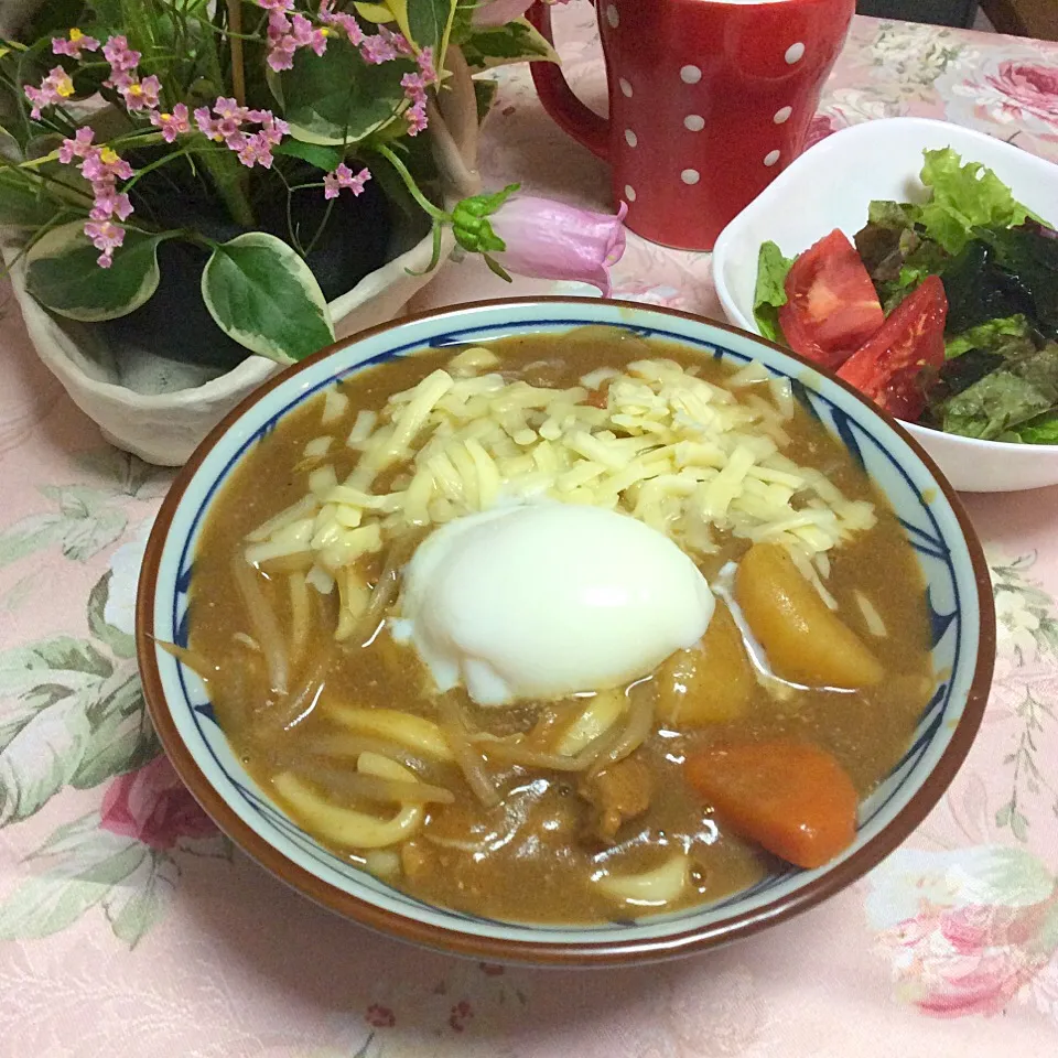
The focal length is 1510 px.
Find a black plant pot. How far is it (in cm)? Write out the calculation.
Location: (186, 262)
Edges: (103, 335), (389, 205)
Size in the image = √((389 - 103)² + (335 - 205)²) = 314 px
Actual size ≈ 8.4 cm
Distance = focal length · actual size / size in the image = 1510 · 8.4 / 314 = 40.4 cm
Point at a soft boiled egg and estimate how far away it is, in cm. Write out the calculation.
Location: (548, 602)
Edges: (402, 608), (711, 593)
Size in the image = √((711 - 402)² + (608 - 593)²) = 309 px
Actual size ≈ 6.7 cm
Distance = focal length · actual size / size in the image = 1510 · 6.7 / 309 = 32.7 cm
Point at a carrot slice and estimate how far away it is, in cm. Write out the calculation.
Location: (779, 796)
Edges: (689, 756), (854, 831)
Size in the image = √((854 - 689)² + (831 - 756)²) = 181 px
Actual size ≈ 3.6 cm
Distance = focal length · actual size / size in the image = 1510 · 3.6 / 181 = 30.0 cm
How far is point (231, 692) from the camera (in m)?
0.32
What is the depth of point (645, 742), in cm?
31.8
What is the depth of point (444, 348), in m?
0.39
